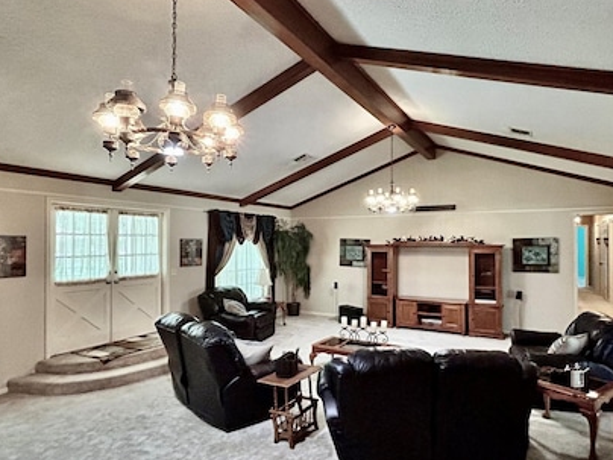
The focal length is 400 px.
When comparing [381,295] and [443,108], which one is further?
[381,295]

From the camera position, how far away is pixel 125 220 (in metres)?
6.77

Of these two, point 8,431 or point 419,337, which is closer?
point 8,431

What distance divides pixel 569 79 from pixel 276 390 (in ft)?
11.8

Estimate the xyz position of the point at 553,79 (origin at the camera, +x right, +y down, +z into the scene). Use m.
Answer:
(1.91, -1.16, 3.07)

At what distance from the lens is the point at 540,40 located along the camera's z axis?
265cm

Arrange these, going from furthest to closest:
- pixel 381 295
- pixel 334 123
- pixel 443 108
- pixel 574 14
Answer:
1. pixel 381 295
2. pixel 334 123
3. pixel 443 108
4. pixel 574 14

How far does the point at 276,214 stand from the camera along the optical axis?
32.5ft

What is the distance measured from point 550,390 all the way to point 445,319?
4.42 meters

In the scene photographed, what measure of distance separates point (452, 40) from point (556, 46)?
0.70 m

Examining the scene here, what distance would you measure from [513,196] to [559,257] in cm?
139

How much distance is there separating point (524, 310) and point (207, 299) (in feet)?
19.5

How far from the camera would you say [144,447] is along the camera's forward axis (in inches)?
142

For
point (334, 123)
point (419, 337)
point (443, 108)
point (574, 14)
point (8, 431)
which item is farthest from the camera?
point (419, 337)

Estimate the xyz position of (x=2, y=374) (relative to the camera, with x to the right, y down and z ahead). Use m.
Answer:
(-3.67, 1.75, 5.04)

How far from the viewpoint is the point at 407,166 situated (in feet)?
28.9

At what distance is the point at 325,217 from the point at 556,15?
7642 mm

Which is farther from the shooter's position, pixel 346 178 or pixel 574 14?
pixel 346 178

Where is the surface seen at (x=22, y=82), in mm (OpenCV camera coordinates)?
(-2507, -1300, 3731)

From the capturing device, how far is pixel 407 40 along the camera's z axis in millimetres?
3278

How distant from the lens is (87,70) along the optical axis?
3.73 meters

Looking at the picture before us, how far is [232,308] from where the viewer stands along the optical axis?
749cm

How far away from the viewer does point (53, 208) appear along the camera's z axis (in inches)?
226
